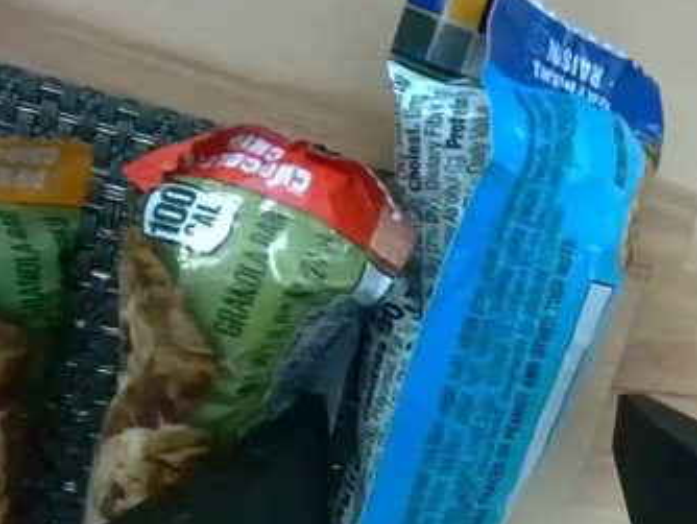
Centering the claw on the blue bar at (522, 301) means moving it 0.1 centimeters right and 3.0 centimeters up.
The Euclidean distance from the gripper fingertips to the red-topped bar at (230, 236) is 5.4 centimeters.
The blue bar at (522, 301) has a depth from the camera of 7.5 centimeters.
